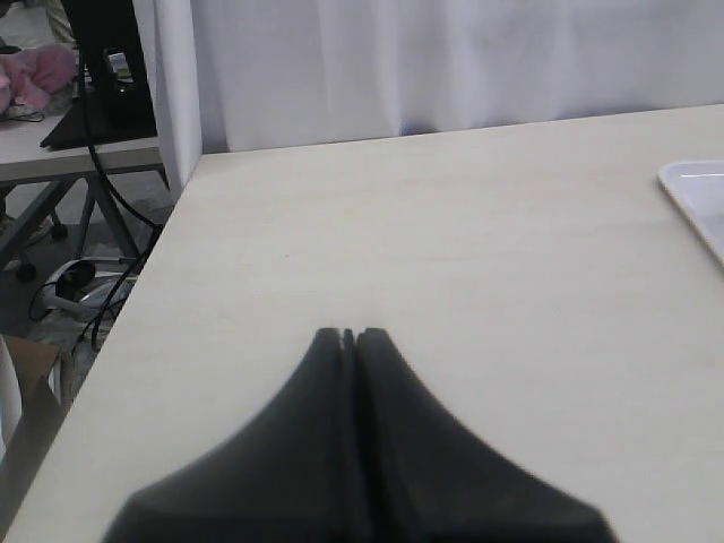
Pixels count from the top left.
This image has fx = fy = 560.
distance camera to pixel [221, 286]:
47 cm.
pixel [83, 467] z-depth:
34 cm.
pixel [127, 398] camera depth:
38 cm.
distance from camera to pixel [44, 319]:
143 cm.
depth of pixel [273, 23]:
62 cm.
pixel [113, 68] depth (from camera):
79 cm.
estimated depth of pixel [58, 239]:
183 cm.
